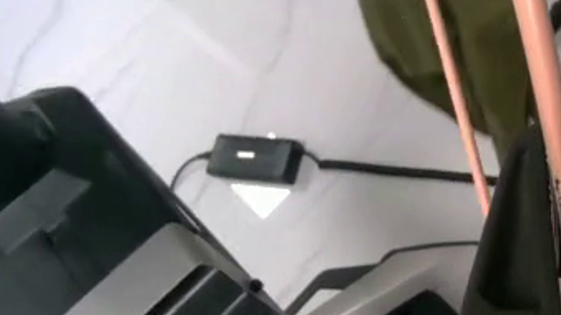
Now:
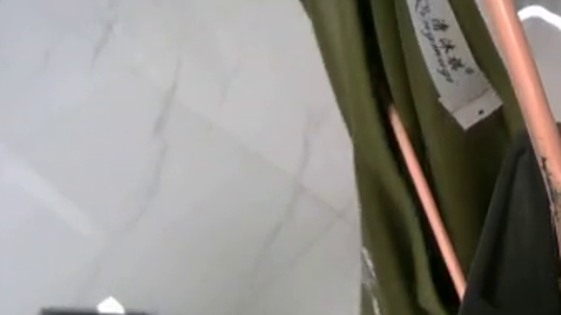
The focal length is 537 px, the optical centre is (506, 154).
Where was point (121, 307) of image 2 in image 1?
[277, 135]
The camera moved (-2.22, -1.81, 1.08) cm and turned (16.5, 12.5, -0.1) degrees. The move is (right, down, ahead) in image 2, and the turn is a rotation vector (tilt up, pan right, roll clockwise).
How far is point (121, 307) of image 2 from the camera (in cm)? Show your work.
Same point in image 1: (277, 135)
Lens distortion: too large to triangulate
Depth by eye ≈ 105.5 cm
